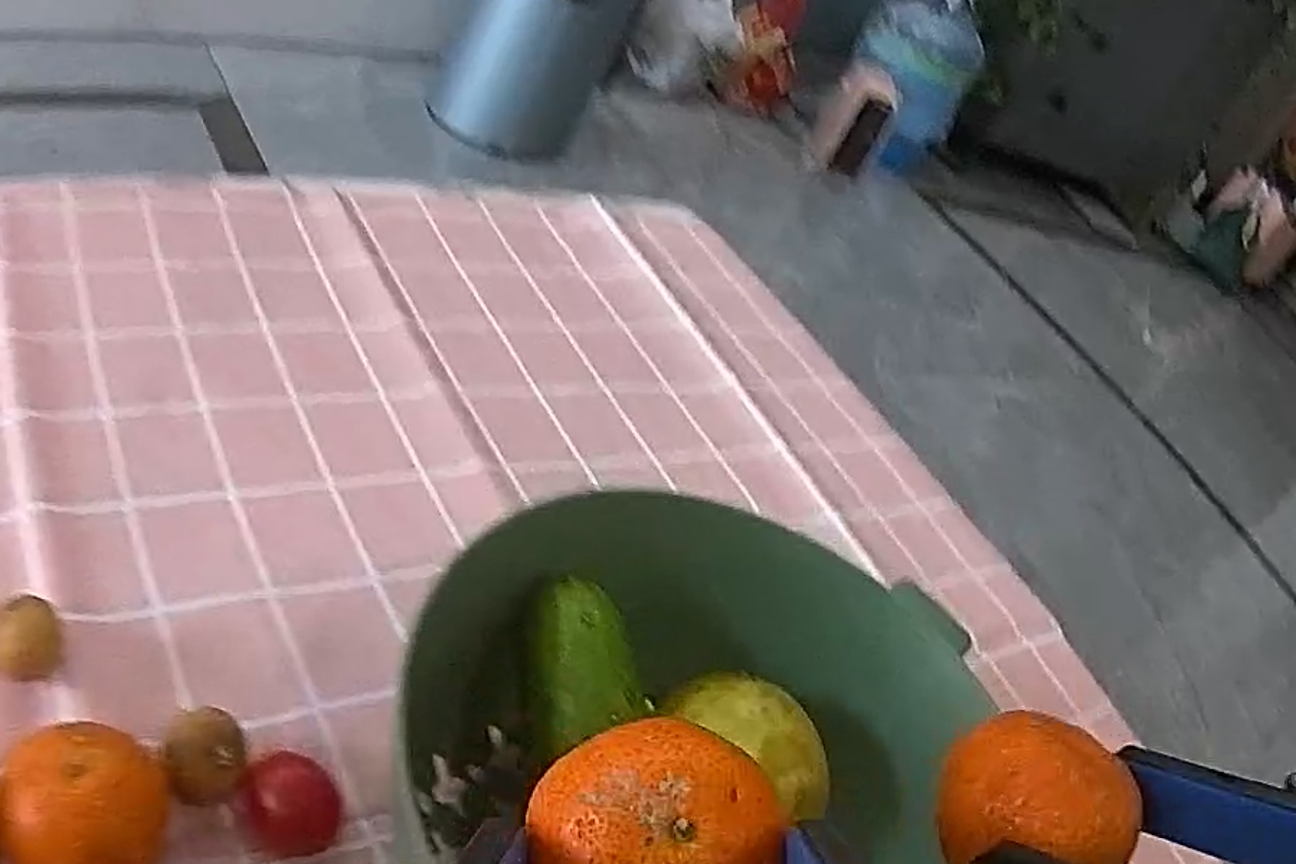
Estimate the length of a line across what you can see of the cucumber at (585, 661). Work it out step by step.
True span ≈ 3.0 cm
Opposite edges: (525, 681), (629, 648)
Span in pixels = √((629 - 525)² + (681 - 648)²) = 109 px
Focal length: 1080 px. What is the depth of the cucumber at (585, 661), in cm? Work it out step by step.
Distance = focal length × true span / span in pixels = 1080 × 3.0 / 109 = 29.7 cm
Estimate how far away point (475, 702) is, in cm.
31.3
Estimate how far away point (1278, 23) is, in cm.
260.9
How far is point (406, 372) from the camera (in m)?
0.434
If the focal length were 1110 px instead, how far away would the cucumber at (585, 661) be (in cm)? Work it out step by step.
Distance = focal length × true span / span in pixels = 1110 × 3.0 / 109 = 30.6 cm
